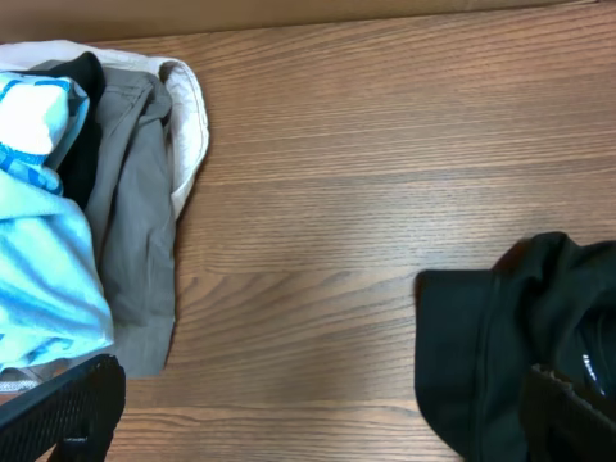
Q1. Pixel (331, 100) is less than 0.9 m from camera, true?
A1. yes

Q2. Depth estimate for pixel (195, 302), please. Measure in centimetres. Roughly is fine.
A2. approximately 41 cm

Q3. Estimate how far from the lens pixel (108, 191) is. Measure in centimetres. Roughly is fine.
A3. approximately 32 cm

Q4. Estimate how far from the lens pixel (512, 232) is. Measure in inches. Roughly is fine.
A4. approximately 15 in

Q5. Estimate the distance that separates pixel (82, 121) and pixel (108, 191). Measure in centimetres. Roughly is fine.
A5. approximately 6 cm

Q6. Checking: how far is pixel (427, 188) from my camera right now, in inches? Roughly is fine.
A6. approximately 16 in

